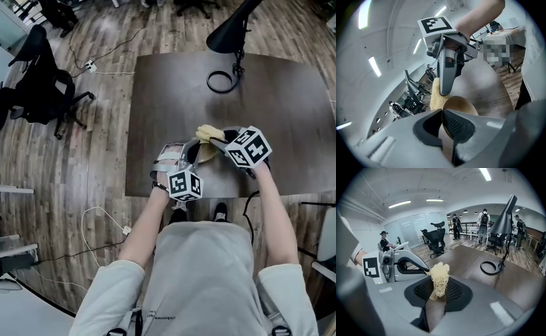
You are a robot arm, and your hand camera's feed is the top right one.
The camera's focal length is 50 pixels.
Distance from the brown bowl at (460, 104) to pixel (437, 63)?
Answer:
15 centimeters.
ok so pixel (442, 84) and the brown bowl at (460, 104), which one is further away from the camera in this shot
Answer:
The brown bowl at (460, 104).
Say whether pixel (437, 63) is located less than 6 centimeters from the camera that shot this.
Answer:
No.
